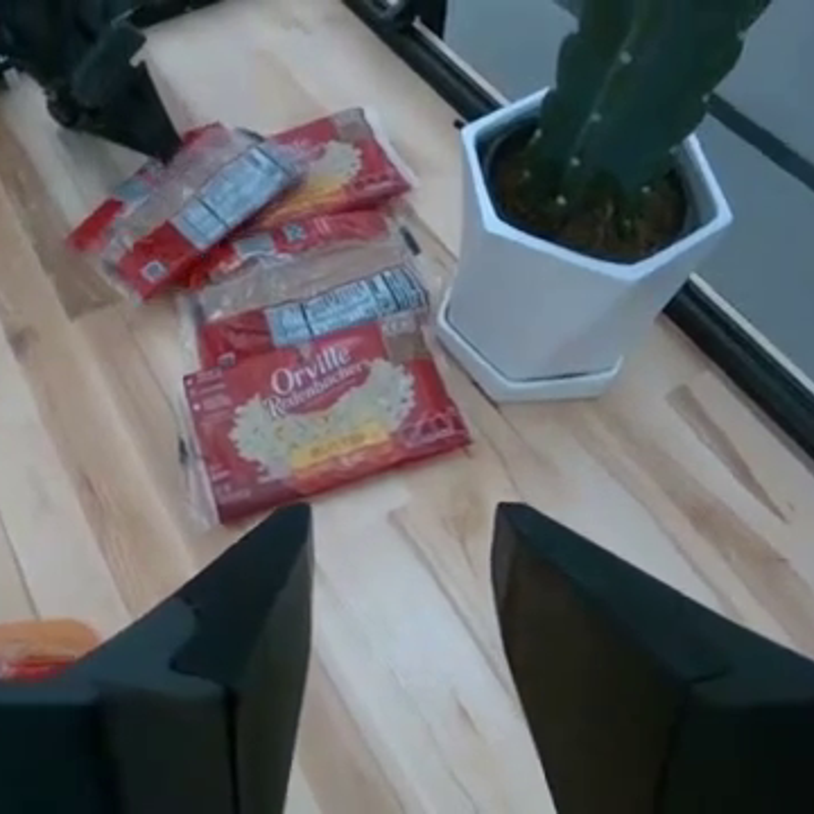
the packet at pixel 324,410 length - 16 cm.
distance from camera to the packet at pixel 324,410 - 45 cm.
